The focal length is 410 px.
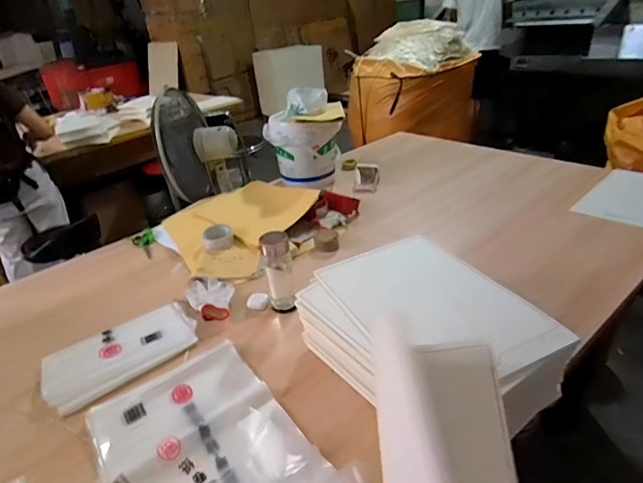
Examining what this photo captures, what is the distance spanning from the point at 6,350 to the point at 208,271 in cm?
48.4

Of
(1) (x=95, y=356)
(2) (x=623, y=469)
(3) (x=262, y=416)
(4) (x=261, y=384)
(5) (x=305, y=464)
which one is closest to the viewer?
(5) (x=305, y=464)

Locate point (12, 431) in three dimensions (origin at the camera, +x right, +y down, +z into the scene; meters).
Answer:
(-0.585, 0.358, 0.744)

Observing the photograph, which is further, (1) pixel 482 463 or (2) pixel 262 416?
(2) pixel 262 416

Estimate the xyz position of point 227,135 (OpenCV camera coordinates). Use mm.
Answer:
(-349, -390, 1518)

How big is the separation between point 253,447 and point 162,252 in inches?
30.39

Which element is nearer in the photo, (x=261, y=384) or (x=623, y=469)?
(x=261, y=384)

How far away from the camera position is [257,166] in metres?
2.86

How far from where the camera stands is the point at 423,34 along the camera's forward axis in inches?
88.89

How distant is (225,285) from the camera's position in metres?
1.05

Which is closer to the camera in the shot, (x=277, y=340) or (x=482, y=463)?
(x=482, y=463)

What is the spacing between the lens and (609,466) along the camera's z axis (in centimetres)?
135.7

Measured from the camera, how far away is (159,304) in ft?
3.54

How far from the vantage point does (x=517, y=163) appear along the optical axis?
154.2 cm

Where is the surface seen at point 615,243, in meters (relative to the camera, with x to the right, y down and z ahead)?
(0.768, 0.006, 1.128)

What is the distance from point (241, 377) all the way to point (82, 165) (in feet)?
7.46

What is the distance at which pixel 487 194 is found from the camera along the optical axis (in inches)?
65.42

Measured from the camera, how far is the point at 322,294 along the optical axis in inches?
30.08

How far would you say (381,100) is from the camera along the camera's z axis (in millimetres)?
2321

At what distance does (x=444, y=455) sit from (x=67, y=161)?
2730mm

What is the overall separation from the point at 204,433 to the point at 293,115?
1.10 metres

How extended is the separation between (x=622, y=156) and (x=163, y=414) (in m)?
2.05

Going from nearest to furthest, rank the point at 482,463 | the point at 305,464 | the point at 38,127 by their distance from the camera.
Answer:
the point at 482,463 → the point at 305,464 → the point at 38,127
